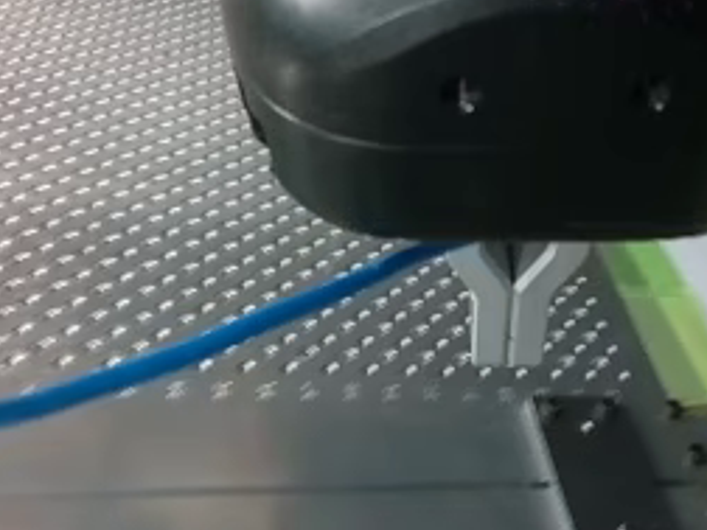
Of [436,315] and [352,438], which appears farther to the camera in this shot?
[436,315]

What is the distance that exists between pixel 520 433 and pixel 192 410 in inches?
6.04

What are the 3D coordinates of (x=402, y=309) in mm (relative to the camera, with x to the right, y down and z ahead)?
(27, 24, 461)

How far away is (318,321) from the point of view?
443mm

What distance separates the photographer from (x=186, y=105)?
1.941 feet

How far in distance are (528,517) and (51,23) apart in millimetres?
494

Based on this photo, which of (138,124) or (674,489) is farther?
(138,124)

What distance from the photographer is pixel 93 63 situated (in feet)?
2.013

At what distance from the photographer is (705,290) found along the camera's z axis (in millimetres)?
524

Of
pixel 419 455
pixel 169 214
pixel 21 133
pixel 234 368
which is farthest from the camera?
pixel 21 133

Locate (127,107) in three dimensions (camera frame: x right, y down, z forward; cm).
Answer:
(-14.4, -10.1, 57.6)

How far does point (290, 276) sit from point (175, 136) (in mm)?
149

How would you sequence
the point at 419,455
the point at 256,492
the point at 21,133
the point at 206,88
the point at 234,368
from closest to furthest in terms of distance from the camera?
the point at 256,492 → the point at 419,455 → the point at 234,368 → the point at 21,133 → the point at 206,88

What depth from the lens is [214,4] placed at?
2.373 ft

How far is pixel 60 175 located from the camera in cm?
50.6

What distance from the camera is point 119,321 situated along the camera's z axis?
422 millimetres

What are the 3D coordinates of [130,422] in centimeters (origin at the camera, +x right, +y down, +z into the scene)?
(-9.5, 6.8, 37.6)

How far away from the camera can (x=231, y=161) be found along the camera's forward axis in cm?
54.8

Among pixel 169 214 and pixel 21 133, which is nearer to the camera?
pixel 169 214

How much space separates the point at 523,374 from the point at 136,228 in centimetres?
22.3

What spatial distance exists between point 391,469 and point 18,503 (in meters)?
0.148

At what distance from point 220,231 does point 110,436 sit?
0.153 meters

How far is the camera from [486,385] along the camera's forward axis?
0.425 meters
